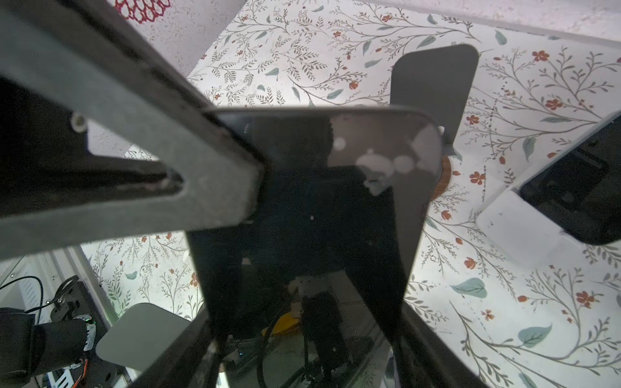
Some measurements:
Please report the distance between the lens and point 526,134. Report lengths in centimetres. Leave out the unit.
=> 27.5
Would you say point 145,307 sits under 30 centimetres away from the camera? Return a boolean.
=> True
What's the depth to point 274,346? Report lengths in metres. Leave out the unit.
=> 0.083
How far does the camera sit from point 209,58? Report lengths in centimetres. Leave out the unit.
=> 51.9
